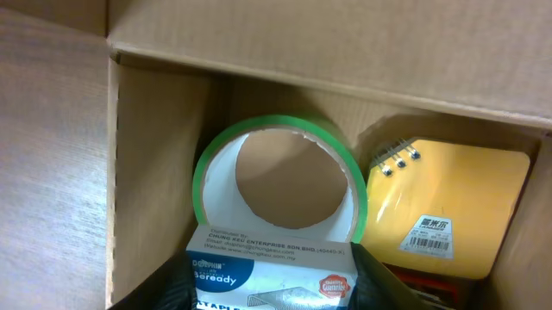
**Which one's further back, the yellow spiral notepad seen at 448,214 or the point at 428,46? Reply in plain English.**
Between the point at 428,46 and the yellow spiral notepad seen at 448,214, the one that lies farther from the camera is the yellow spiral notepad seen at 448,214.

**farther from camera: the point at 300,246 than the point at 488,28? (Y/N)**
Y

**Measure how far the yellow spiral notepad seen at 448,214 and the green tape roll seen at 280,186 are from each other. Roughly is fine. Reply in plain English.**
A string stretched from the yellow spiral notepad seen at 448,214 to the green tape roll seen at 280,186 would measure 0.10 m.

**What's the z-distance of the green tape roll seen at 280,186 from the camera? Roughly is fine. Reply in plain English.**
In camera coordinates, the green tape roll seen at 280,186 has a depth of 0.18 m.

**Which of these two is further from the camera: the point at 391,127, the point at 162,56? Reply in plain English.**
Depth comparison of the point at 391,127 and the point at 162,56: the farther is the point at 391,127.

